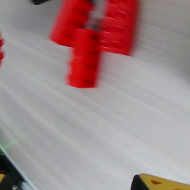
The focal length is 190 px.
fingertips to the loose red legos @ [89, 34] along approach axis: 0.141 metres
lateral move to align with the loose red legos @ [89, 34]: right 0.013 metres
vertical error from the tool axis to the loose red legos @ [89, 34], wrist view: up 0.050 metres
